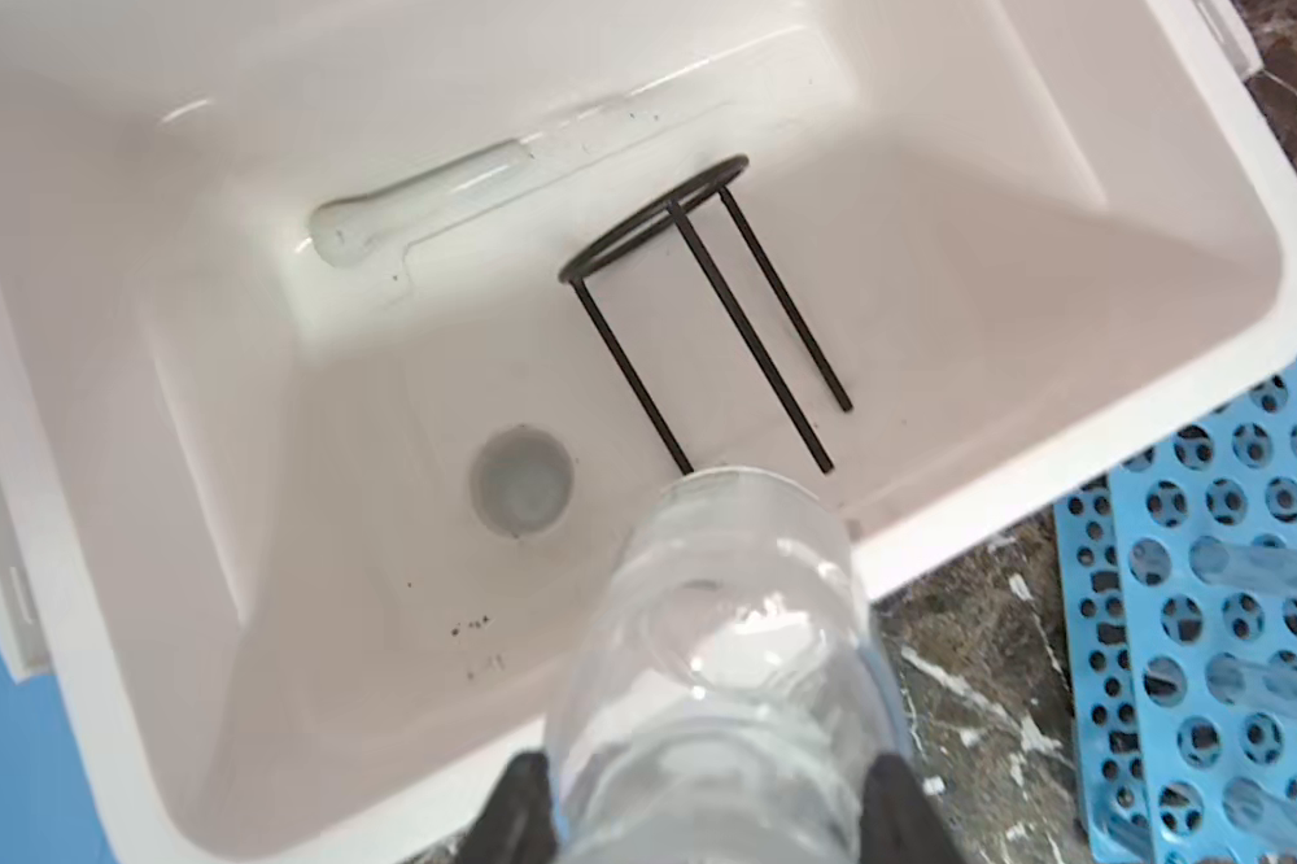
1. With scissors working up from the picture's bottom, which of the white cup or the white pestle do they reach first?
The white cup
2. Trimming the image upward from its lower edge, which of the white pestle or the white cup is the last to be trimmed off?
The white pestle
